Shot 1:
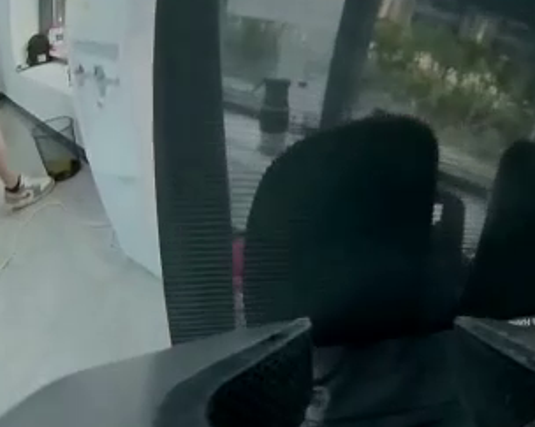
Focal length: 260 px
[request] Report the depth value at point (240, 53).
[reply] Around 12.1 centimetres
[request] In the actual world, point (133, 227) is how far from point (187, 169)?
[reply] Around 85.3 centimetres
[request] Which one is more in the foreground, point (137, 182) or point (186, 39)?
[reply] Point (186, 39)
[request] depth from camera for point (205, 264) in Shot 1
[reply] Around 14.1 centimetres
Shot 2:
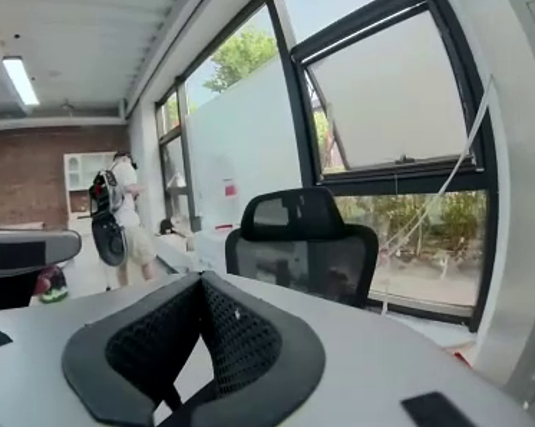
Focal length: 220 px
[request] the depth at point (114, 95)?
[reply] Around 263.5 centimetres
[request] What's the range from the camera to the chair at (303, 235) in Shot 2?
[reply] Around 73.8 centimetres
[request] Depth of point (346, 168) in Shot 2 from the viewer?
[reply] Around 142.9 centimetres
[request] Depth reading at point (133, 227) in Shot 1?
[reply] Around 89.0 centimetres
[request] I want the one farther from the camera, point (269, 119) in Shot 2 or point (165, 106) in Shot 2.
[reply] Point (165, 106) in Shot 2
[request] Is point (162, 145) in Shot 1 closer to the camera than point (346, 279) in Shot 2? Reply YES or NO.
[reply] YES
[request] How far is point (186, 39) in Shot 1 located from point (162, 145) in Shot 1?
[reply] Around 5.4 centimetres
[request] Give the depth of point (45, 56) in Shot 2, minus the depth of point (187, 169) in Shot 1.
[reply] 100.7 centimetres
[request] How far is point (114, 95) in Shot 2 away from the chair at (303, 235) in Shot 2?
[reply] Around 383.1 centimetres
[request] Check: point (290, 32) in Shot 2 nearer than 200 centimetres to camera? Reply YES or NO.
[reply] YES
